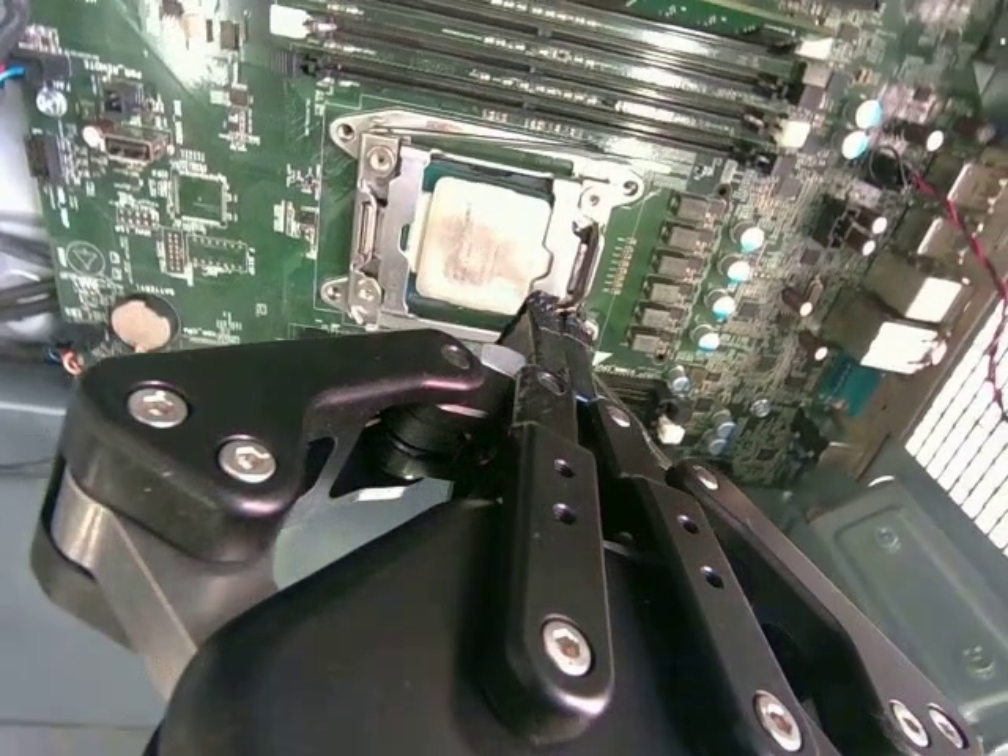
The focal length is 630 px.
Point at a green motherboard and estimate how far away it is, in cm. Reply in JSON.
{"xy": [200, 156], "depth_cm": 19.8}
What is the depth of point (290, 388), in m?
0.083
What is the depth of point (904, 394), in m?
0.227
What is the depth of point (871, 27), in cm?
18.6
